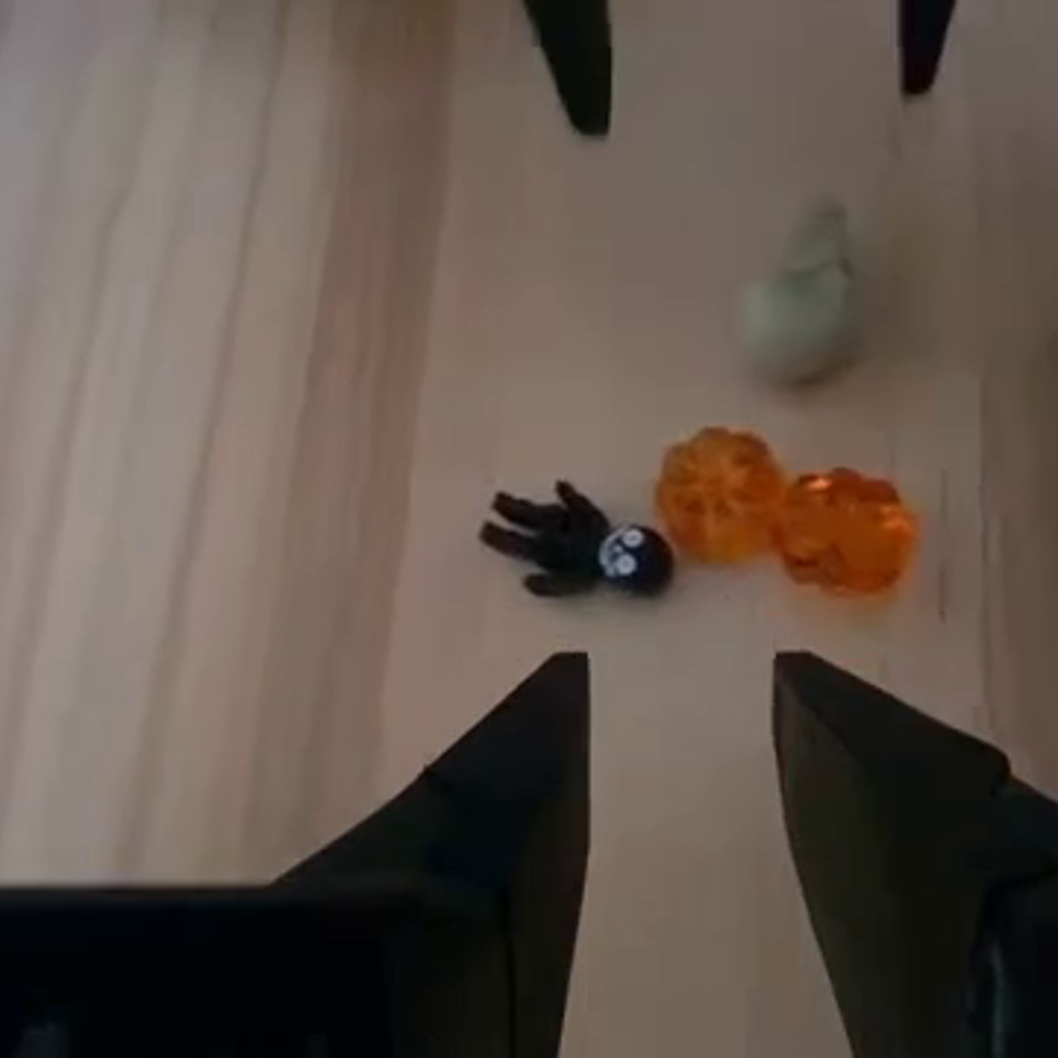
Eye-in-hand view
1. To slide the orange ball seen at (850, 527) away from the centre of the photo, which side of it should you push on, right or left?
left
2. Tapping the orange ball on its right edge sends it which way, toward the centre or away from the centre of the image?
toward the centre
